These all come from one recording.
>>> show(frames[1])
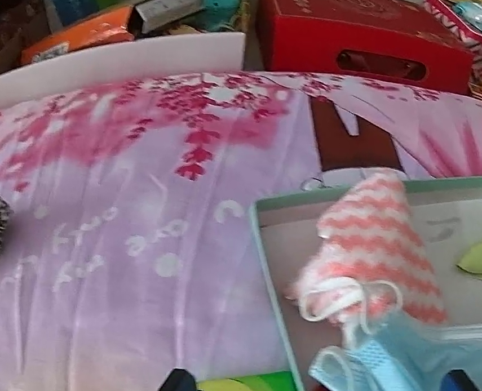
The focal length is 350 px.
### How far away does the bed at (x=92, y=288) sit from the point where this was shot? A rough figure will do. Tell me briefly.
The camera is 22 cm from the bed at (x=92, y=288).

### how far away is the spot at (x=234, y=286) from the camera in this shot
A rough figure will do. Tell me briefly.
Approximately 22 cm.

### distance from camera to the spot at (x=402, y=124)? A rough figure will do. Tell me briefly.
Roughly 34 cm.

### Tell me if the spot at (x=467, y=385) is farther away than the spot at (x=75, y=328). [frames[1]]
No

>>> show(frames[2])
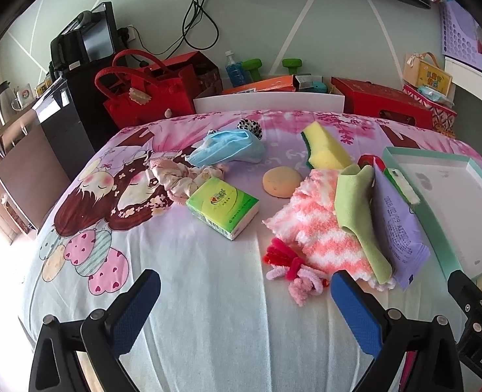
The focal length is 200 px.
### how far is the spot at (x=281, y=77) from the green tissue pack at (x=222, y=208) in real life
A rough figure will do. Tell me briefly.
About 43 cm, straight-line.

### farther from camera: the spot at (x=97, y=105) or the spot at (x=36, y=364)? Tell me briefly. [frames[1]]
It would be the spot at (x=97, y=105).

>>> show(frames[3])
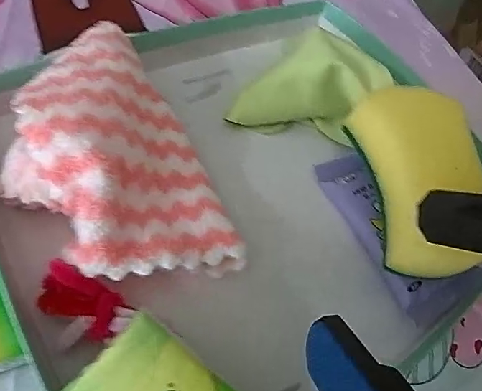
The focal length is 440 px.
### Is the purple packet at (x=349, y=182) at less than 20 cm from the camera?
No

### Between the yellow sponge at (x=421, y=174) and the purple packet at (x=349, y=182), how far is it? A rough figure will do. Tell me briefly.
It's about 5 cm.

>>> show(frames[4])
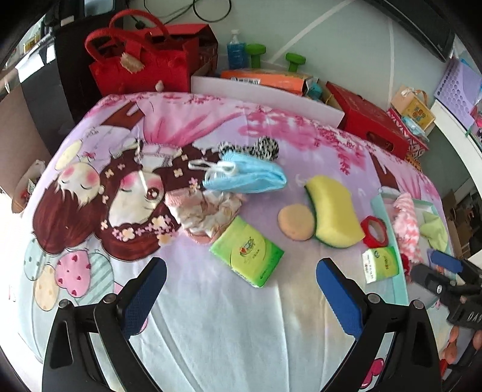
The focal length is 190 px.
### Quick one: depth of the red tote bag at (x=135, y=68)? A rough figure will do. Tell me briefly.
30 cm or so.

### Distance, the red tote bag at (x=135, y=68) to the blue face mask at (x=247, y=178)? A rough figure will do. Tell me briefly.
roughly 41 cm

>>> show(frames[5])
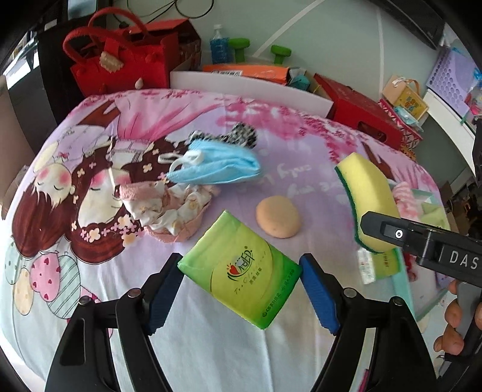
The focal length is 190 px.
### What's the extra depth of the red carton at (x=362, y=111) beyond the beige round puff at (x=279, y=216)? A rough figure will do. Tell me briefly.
The gap is 22 cm.

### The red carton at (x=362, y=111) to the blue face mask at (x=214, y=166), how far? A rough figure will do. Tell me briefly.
The distance is about 53 cm.

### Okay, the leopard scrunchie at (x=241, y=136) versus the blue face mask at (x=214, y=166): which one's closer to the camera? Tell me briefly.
That would be the blue face mask.

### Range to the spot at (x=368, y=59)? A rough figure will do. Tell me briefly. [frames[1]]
Looks like 46 cm.

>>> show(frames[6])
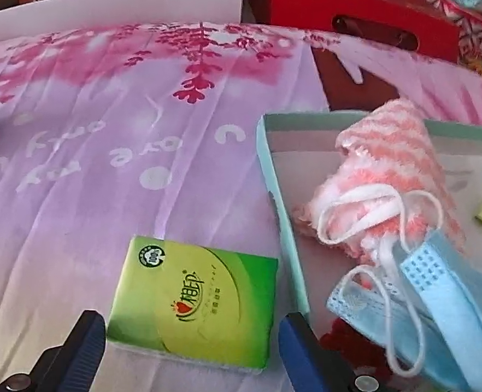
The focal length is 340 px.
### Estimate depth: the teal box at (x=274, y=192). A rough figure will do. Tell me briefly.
16 cm or so.

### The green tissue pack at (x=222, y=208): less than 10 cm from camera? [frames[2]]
No

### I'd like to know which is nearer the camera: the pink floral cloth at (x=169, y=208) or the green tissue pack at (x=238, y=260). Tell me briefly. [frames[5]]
The green tissue pack is in front.

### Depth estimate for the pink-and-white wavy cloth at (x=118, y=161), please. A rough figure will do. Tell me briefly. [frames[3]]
It's about 17 cm away.

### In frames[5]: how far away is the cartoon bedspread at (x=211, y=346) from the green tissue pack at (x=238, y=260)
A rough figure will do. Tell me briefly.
Straight line: 10 cm.

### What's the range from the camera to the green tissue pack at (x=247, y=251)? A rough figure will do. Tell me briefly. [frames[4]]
Around 18 cm.

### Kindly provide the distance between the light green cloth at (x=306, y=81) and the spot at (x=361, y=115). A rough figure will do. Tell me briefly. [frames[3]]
That's roughly 4 cm.

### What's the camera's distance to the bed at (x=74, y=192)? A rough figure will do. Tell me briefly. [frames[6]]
It's about 18 cm away.

